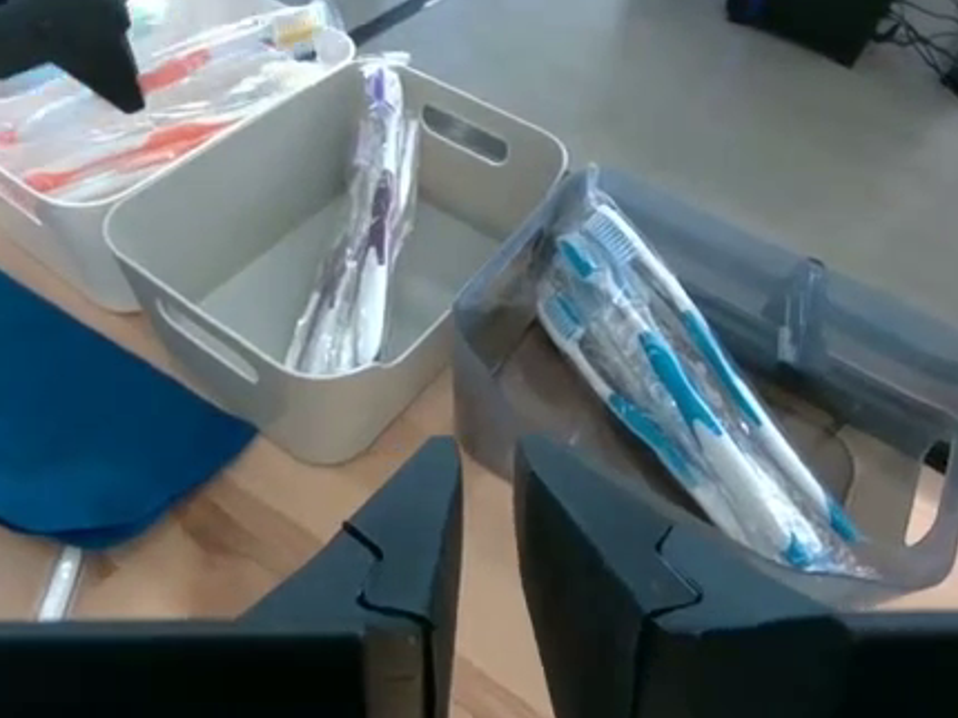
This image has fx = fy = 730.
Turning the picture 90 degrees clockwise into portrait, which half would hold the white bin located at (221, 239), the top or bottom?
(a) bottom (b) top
b
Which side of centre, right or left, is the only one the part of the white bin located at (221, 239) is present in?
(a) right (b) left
b
